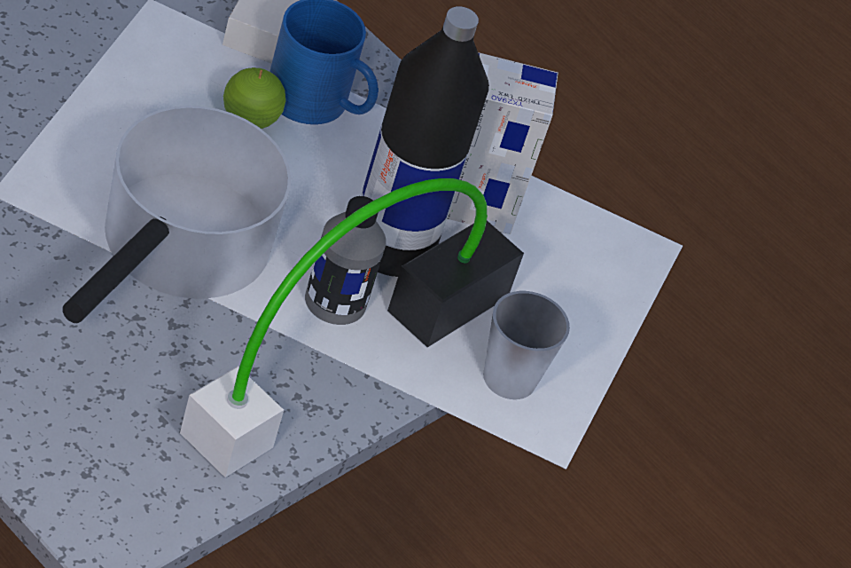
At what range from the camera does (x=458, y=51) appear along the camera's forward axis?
2.633 metres

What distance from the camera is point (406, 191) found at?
259.0 centimetres

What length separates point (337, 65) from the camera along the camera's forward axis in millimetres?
2879

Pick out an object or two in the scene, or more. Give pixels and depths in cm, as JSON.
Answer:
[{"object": "bottle", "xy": [347, 269], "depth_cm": 270.1}]

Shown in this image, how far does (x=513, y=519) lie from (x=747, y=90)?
978 millimetres

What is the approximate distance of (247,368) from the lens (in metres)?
2.562

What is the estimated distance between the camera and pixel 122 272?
102.29 inches

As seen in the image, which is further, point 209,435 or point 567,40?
point 567,40

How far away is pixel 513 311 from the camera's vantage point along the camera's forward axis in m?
2.734

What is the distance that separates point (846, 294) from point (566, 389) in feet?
4.678

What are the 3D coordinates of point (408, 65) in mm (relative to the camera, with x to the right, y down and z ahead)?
(-16, -205, 2664)

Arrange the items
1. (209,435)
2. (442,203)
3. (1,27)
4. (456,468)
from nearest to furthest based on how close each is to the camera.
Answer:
(209,435) → (442,203) → (1,27) → (456,468)

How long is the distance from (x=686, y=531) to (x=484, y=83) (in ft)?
4.017

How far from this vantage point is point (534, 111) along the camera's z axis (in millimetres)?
2768

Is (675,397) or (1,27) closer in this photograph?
(1,27)

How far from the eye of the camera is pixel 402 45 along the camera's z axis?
4258mm

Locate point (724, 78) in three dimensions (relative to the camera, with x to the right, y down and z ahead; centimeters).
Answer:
(46.0, -31.5, 437.0)

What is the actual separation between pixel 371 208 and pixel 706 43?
194.0 centimetres
